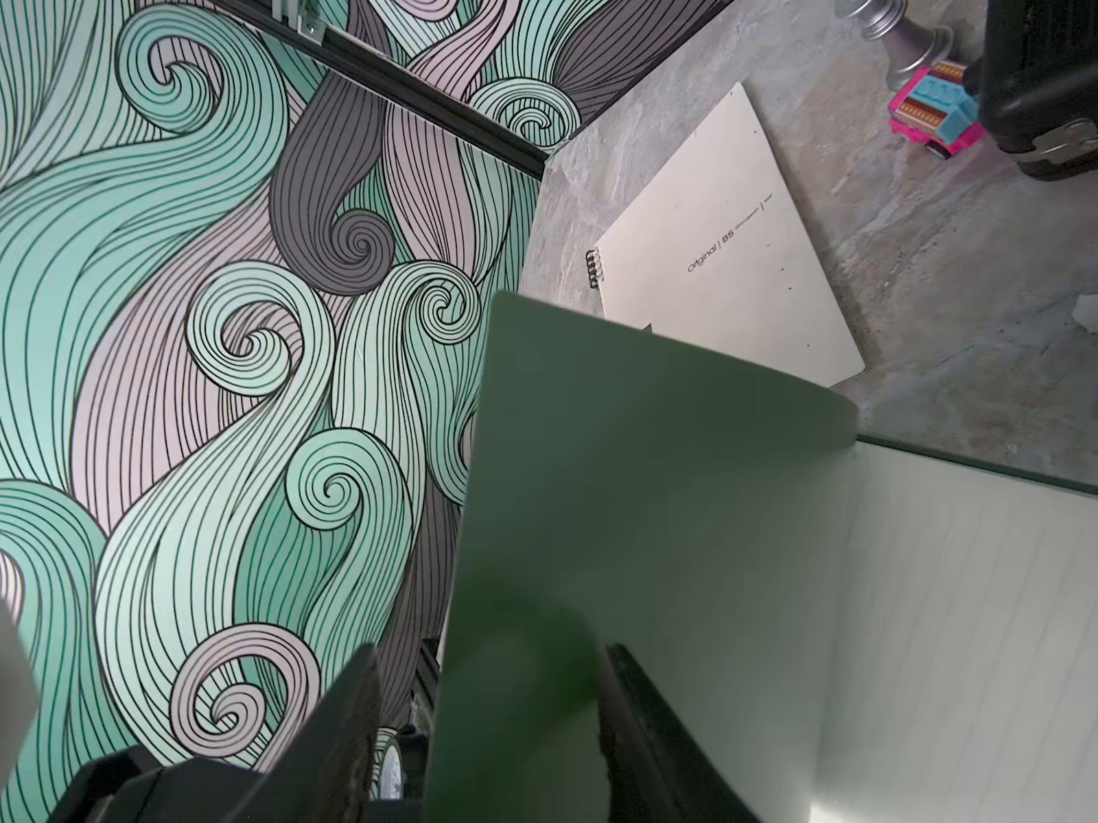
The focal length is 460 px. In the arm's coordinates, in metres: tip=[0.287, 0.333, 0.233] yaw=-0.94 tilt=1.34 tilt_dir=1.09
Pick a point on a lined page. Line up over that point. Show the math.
Lined page: at (976, 718)
Spot straight below the gripper: (559, 677)
Offset right in the image ≈ -0.008 m, after correcting for the viewing angle (in raw pixels, the point is right of the landing spot)
Offset up in the image ≈ -0.002 m
Image right, in the arm's axes = (cos(yaw), sin(yaw)) = (cos(-0.94), sin(-0.94)) = (0.590, -0.808)
Image up, in the arm's axes = (-sin(yaw), cos(yaw)) = (0.808, 0.590)
Move = offset right · image right + offset up · image up = -0.008 · (0.590, -0.808) + (-0.002) · (0.808, 0.590) = (-0.006, 0.005) m
New position = tip + move = (0.287, 0.333) + (-0.006, 0.005) = (0.281, 0.338) m
Distance to move = √((-0.006)² + 0.005²) = 0.008 m
Lined up to begin with (within 0.02 m)? 0.008 < 0.02, so yes
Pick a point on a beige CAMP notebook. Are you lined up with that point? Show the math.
Beige CAMP notebook: at (702, 267)
Spot straight below the gripper: (559, 677)
Offset right in the image ≈ -0.044 m, after correcting for the viewing angle (in raw pixels, the point is right of the landing spot)
Offset up in the image ≈ 0.285 m
Image right, in the arm's axes = (cos(yaw), sin(yaw)) = (cos(-0.94), sin(-0.94)) = (0.590, -0.808)
Image up, in the arm's axes = (-sin(yaw), cos(yaw)) = (0.808, 0.590)
Move = offset right · image right + offset up · image up = -0.044 · (0.590, -0.808) + 0.285 · (0.808, 0.590) = (0.204, 0.204) m
New position = tip + move = (0.287, 0.333) + (0.204, 0.204) = (0.491, 0.537) m
Distance to move = √(0.204² + 0.204²) = 0.288 m
Lined up (within 0.02 m)? 0.288 ≥ 0.02, so no
